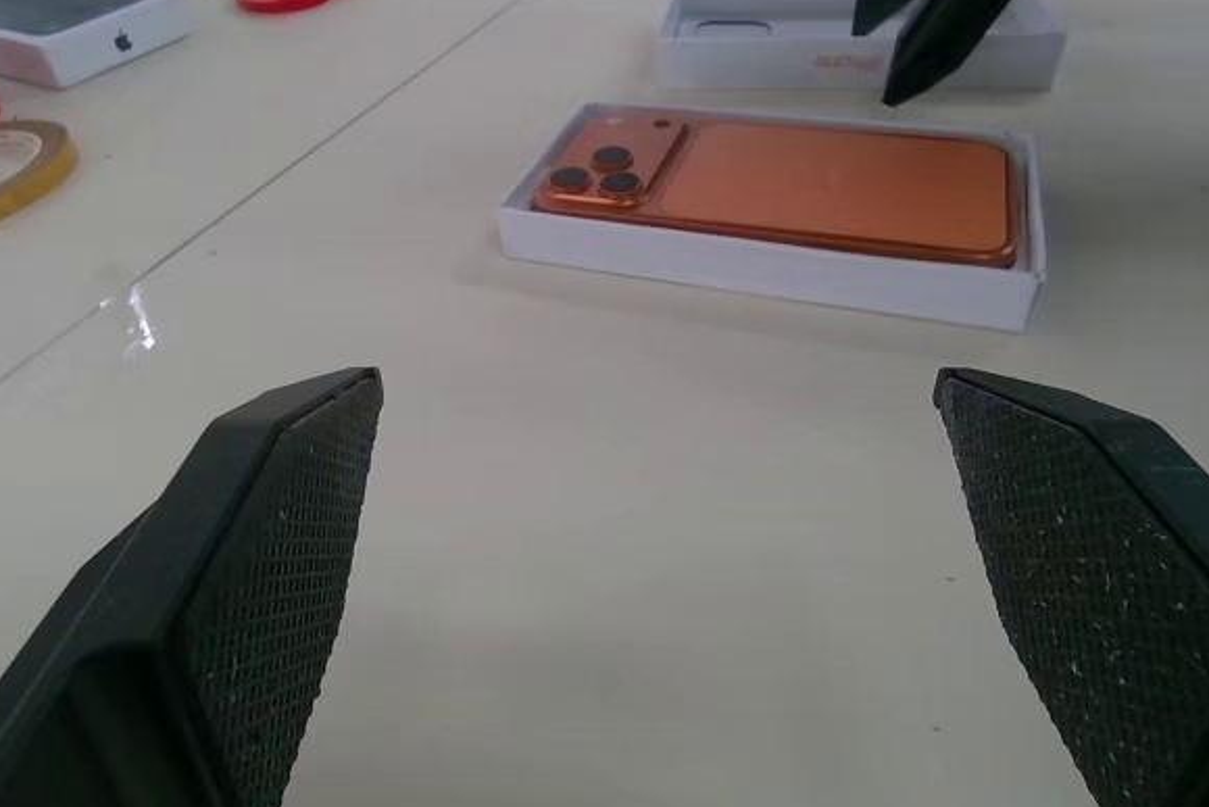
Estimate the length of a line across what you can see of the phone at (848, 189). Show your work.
Physical size ≈ 16.0 cm
Edges: (554, 160), (1017, 206)
Size in pixels = √((1017 − 554)² + (206 − 160)²) = 465 px
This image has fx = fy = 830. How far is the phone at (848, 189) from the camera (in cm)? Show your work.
Distance from the camera = focal length × physical size / size in pixels = 830 × 16.0 / 465 = 28.6 cm
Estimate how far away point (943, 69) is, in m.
0.34
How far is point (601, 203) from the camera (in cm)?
28.4
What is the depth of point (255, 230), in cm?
33.1
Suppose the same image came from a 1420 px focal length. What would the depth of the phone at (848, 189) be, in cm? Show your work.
Distance from the camera = focal length × physical size / size in pixels = 1420 × 16.0 / 465 = 48.9 cm
